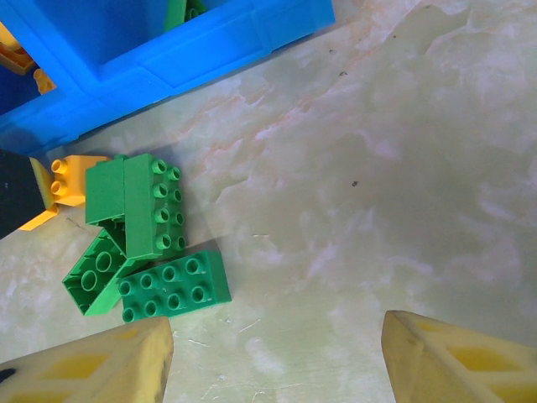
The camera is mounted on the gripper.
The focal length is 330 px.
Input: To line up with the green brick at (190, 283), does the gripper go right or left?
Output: Left
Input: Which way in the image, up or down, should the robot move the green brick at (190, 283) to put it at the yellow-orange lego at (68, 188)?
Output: Up
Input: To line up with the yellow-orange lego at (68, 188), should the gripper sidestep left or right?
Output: Left
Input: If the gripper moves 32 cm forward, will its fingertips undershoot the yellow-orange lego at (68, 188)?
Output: No
